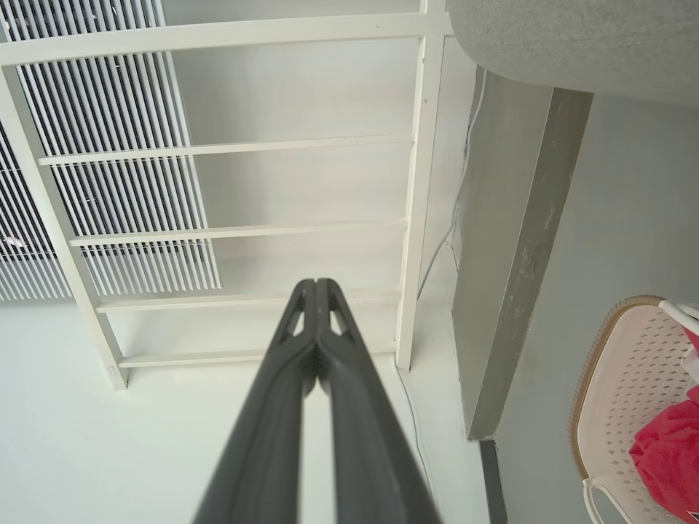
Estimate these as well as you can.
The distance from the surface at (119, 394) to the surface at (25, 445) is 30.5 cm.
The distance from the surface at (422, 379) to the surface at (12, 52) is 124.7 cm.
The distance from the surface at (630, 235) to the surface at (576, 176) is 15.5 cm.
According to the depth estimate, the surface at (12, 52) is 59.0 cm from the camera.
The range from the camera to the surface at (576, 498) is 72.4 cm.
